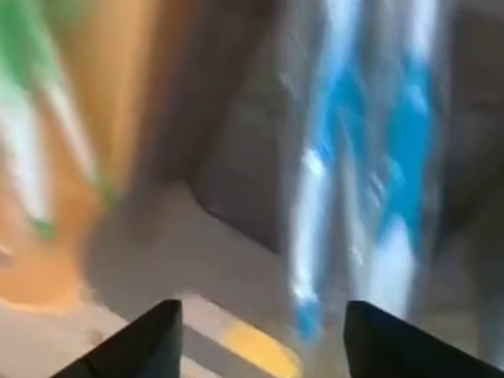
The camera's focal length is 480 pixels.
### Determine the lateral and vertical displacement of the end effector required to align it with the grey tray seen at column 482, row 148 in the end effector's frame.
1) left by 9 centimetres, up by 2 centimetres
2) right by 9 centimetres, down by 2 centimetres
3) left by 9 centimetres, down by 2 centimetres
4) right by 9 centimetres, up by 2 centimetres
4) right by 9 centimetres, up by 2 centimetres

### With 20 centimetres more along my pointing direction, would I still be short of the grey tray seen at column 482, row 148?
1) No
2) Yes
1) No

